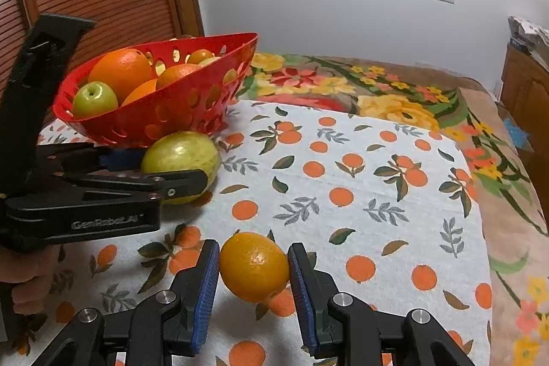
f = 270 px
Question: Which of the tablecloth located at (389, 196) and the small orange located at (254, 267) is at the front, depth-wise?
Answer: small orange

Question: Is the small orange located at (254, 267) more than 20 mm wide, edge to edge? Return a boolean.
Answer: true

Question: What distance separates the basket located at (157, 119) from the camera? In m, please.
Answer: 0.196

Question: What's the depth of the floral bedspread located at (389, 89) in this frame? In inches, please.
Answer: 37.3

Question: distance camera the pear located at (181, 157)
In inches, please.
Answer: 7.7

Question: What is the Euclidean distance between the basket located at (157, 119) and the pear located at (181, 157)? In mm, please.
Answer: 38

